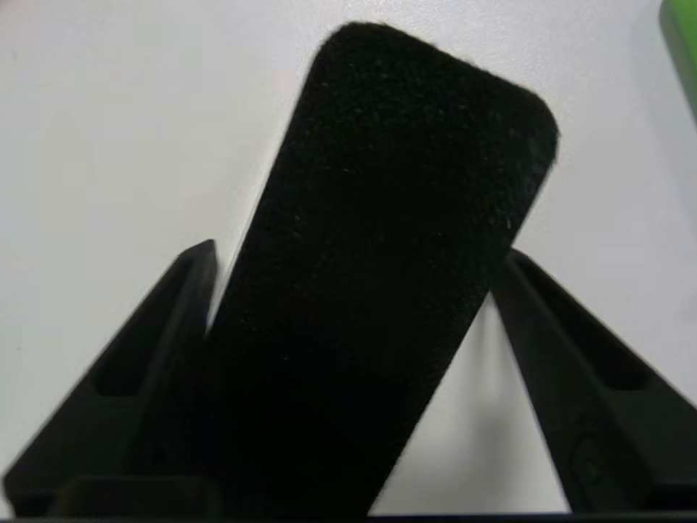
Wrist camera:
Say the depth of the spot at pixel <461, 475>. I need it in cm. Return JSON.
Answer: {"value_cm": 15.3}
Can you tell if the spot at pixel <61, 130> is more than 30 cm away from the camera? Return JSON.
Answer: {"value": false}
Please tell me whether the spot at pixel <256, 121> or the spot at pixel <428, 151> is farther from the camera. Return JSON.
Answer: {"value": "spot at pixel <256, 121>"}
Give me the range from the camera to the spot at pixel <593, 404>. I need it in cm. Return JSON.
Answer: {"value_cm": 8.0}
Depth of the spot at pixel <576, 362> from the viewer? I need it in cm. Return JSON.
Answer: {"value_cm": 8.6}
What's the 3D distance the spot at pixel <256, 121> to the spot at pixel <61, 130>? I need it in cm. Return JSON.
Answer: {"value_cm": 6.0}
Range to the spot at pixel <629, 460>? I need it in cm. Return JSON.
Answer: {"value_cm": 7.2}
